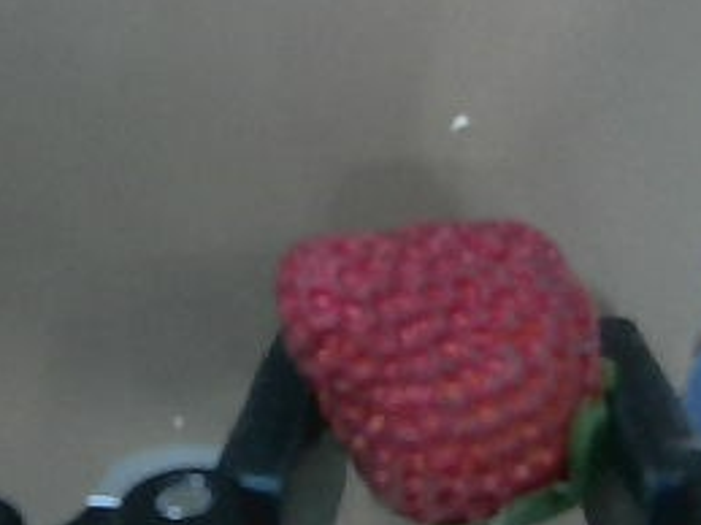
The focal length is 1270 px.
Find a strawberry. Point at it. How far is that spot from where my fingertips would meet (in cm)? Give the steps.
Where the fingertips would meet: pixel (453, 400), depth: about 15.9 cm
Strawberry: pixel (439, 339), depth: about 12.8 cm
Ahead = object depth - fingertip depth = 12.8 - 15.9 = -3.1 cm
Right of the fingertips: about -0.4 cm
Down from the fingertips: about -1.4 cm
Straight-line distance = sqrt(ahead^2 + right^2 + down^2) = sqrt((-3.1)^2 + (-0.4)^2 + (-1.4)^2) = 3.4 cm
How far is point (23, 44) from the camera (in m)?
0.13
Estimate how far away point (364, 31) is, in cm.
13.6
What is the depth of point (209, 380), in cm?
14.8
